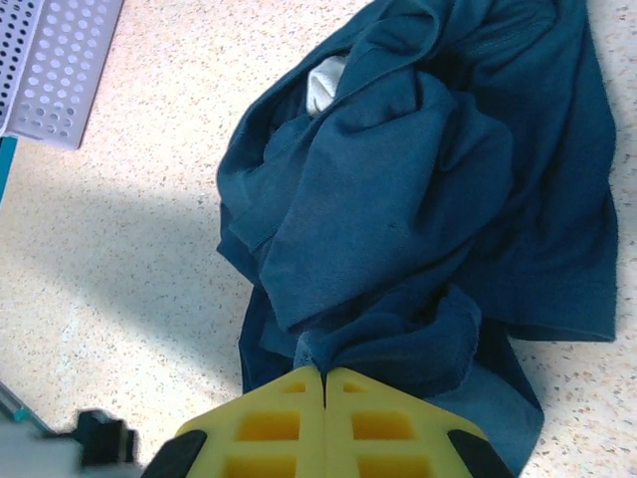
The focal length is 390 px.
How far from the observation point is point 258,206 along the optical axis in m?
0.232

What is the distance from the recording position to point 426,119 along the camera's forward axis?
0.170 m

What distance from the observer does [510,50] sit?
0.217 metres

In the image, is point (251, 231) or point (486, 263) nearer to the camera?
point (486, 263)

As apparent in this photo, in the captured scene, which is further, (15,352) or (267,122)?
(15,352)

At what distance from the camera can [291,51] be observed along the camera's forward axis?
13.07 inches

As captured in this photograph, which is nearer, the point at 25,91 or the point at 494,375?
the point at 494,375

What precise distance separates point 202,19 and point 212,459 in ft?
1.480

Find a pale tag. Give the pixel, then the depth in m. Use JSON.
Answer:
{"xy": [323, 85], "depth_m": 0.237}

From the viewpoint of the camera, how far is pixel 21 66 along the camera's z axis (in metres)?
0.425

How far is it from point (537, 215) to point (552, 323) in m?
0.056

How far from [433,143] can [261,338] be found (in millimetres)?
184

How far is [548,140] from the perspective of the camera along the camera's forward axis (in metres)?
0.205

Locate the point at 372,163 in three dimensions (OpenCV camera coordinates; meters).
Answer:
(0.023, -0.035, 0.172)

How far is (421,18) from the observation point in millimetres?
218

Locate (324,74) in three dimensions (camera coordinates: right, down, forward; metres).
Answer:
(0.003, -0.104, 0.240)

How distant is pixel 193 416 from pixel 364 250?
24.4cm

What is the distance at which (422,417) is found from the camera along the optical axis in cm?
6.6
